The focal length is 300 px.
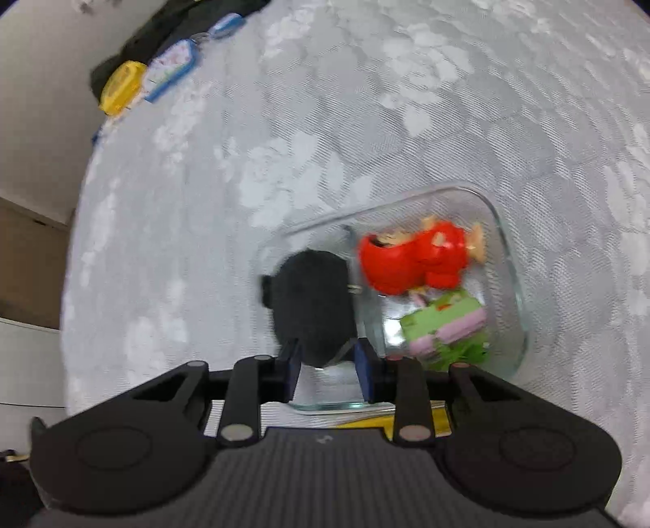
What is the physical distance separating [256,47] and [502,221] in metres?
0.475

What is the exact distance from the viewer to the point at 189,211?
13.59 inches

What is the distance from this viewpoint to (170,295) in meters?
0.325

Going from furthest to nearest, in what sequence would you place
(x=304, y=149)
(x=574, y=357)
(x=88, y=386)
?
1. (x=88, y=386)
2. (x=304, y=149)
3. (x=574, y=357)

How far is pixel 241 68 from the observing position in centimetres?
39.4

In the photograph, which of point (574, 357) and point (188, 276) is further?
point (188, 276)

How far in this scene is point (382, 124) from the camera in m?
0.273

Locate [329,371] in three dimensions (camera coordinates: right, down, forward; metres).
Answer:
(0.003, 0.079, 0.243)

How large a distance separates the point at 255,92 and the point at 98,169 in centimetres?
46.3

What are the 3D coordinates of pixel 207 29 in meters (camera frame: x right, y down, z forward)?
(-0.249, -0.519, 0.438)

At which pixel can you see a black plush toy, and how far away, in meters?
(313, 301), 0.203 meters

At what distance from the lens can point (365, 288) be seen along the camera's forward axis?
242 mm

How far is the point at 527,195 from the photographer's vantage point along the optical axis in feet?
0.678

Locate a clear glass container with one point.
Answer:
(507, 261)

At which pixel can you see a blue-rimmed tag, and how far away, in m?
(171, 69), 0.445 m

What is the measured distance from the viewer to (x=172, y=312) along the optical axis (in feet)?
1.045

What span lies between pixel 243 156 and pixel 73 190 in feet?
5.858

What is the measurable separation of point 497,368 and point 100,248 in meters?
0.586

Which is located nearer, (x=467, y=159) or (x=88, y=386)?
(x=467, y=159)

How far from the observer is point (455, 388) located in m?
0.079
